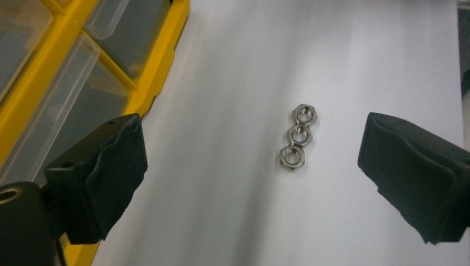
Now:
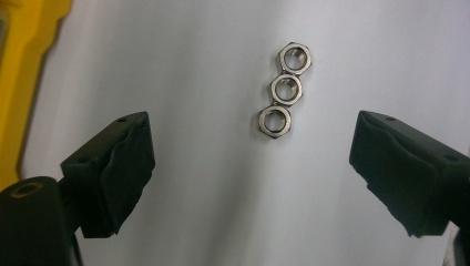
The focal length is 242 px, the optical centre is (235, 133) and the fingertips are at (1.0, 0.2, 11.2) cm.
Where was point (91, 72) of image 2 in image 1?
[167, 128]
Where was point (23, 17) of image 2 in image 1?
[138, 95]
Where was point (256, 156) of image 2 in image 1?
[279, 185]
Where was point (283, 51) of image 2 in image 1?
[296, 110]
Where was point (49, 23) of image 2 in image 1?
[149, 98]
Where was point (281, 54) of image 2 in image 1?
[294, 112]
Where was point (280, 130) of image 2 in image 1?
[296, 162]
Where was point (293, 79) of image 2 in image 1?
[303, 127]
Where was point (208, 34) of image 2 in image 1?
[244, 101]
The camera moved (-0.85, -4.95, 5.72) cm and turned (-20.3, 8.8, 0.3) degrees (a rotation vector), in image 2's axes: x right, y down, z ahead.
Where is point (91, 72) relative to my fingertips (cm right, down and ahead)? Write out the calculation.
Same point in image 1: (167, 128)
Lens distortion: small
Without the rotation = (167, 128) rotated by (20.3, -8.8, -0.3) degrees = (117, 35)
Disparity in y = 35 - 72 = -37 px
Pixels from centre = 35 - 133 = -98 px
Depth = (focal length * move down - pixels from centre * move ahead) / disparity = (242 * (-4.95) - (-98) * 5.72) / (-37) = (-1197.9 - (-560.56)) / (-37) = -637.34 / (-37) = 17.2 cm
Right of the camera = (x - centre x) * depth / focal length = (91 - 235) * 17.2 / 242 = -10.2 cm
Down from the camera = (y - centre y) * depth / focal length = (72 - 133) * 17.2 / 242 = -4.3 cm
From the fingertips = (right, down, depth) - fingertips = (-10.2, -4.3, 17.2) - (1.0, 0.2, 11.2) = (-11.2, -4.5, 6.0) cm
Between the fingers? no
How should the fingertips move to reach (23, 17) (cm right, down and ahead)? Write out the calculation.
Same point in image 1: (138, 95)
Lens distortion: small
Without the rotation = (138, 95) rotated by (20.3, -8.8, -0.3) degrees = (73, -10)
Disparity in x = 73 - 23 = 50 px
Pixels from centre = 73 - 235 = -162 px
Depth = (focal length * move right - pixels from centre * move ahead) / disparity = (242 * (-0.85) - (-162) * 5.72) / 50 = (-205.7 - (-926.64)) / 50 = 720.94 / 50 = 14.4 cm
Right of the camera = (x - centre x) * depth / focal length = (23 - 235) * 14.4 / 242 = -12.6 cm
Down from the camera = (y - centre y) * depth / focal length = (17 - 133) * 14.4 / 242 = -6.9 cm
From the fingertips = (right, down, depth) - fingertips = (-12.6, -6.9, 14.4) - (1.0, 0.2, 11.2) = (-13.6, -7.1, 3.2) cm
Between the fingers? no
